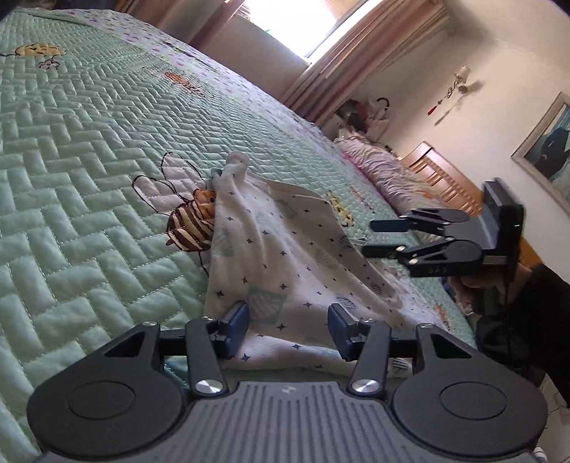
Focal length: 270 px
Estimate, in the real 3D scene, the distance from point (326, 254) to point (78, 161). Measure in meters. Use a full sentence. Measured in 3D, the distance from point (326, 254) to point (78, 161) is 0.236 m.
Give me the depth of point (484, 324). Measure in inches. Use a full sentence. The camera is separated from point (484, 324) by 27.2 in.
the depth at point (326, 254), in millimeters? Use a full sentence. Measured from the camera, point (326, 254) is 268 mm away.
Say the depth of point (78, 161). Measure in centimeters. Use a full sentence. The depth of point (78, 161) is 13.5 cm.
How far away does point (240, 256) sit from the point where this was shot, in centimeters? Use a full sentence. From the lens, point (240, 256) is about 16.9 cm away.
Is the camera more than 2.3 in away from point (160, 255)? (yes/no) Yes
